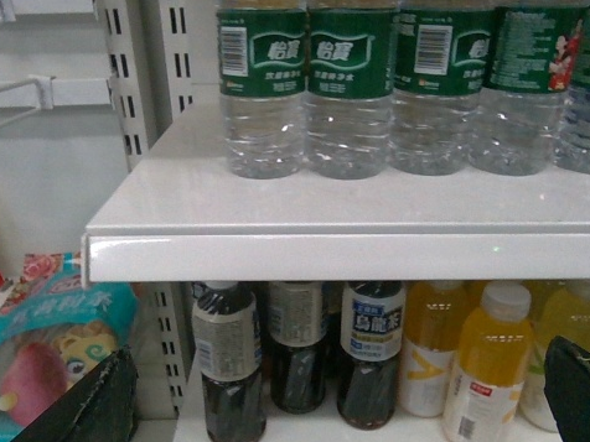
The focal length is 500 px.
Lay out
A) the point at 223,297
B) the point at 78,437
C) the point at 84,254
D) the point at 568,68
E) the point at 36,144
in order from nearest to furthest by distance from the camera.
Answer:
the point at 78,437 → the point at 84,254 → the point at 568,68 → the point at 223,297 → the point at 36,144

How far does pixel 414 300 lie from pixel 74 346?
1.164 feet

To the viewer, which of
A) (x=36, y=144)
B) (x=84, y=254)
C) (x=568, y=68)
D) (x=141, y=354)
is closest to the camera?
(x=84, y=254)

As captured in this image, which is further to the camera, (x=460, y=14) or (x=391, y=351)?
(x=391, y=351)

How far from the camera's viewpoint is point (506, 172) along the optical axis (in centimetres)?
38.7

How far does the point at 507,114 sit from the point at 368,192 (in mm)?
118

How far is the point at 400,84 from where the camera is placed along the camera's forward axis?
0.369 m

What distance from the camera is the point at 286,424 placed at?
535mm

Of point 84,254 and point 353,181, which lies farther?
point 353,181

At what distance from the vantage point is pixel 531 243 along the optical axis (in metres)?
0.305

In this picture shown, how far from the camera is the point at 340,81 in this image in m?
0.347

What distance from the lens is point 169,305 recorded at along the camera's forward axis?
767 mm

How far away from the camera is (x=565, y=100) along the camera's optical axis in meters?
0.373

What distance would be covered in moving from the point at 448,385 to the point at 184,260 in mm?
342

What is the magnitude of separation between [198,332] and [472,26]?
1.071ft

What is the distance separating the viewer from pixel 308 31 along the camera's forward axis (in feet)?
1.173

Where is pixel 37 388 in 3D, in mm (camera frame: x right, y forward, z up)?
(-243, 454, -158)

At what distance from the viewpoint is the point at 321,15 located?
33.9 cm

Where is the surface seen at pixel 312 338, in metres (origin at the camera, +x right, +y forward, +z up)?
(0.018, 0.504, -0.122)

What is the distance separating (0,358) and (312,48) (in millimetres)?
441

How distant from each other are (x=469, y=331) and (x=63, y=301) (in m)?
0.454

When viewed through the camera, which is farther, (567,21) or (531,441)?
(531,441)

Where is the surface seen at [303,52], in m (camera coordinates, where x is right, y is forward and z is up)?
(0.005, 0.359, 0.118)
